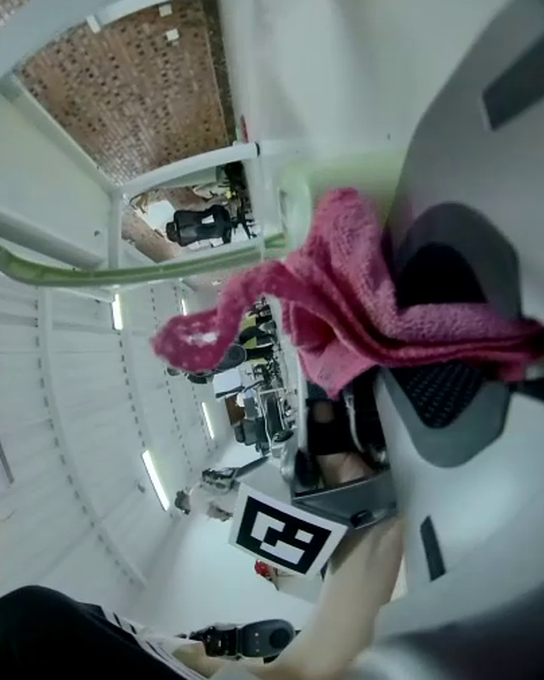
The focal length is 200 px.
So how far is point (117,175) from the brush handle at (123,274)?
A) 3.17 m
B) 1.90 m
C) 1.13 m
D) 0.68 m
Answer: A) 3.17 m
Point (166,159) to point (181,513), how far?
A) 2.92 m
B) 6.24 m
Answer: B) 6.24 m
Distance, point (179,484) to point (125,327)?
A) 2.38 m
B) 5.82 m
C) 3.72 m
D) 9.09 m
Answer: C) 3.72 m
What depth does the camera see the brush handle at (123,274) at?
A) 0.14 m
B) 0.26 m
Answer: A) 0.14 m
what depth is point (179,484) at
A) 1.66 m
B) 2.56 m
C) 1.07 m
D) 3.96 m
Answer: D) 3.96 m
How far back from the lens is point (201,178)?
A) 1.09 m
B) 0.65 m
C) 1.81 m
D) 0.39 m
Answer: C) 1.81 m
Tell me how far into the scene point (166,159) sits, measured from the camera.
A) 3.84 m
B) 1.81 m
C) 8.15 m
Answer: B) 1.81 m
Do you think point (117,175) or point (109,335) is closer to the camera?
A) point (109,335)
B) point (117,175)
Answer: B) point (117,175)
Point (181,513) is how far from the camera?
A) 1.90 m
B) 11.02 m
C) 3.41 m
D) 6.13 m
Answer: C) 3.41 m
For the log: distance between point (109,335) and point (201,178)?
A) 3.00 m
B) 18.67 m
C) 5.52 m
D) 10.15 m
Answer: A) 3.00 m
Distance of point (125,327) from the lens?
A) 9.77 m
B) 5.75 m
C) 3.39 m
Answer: C) 3.39 m
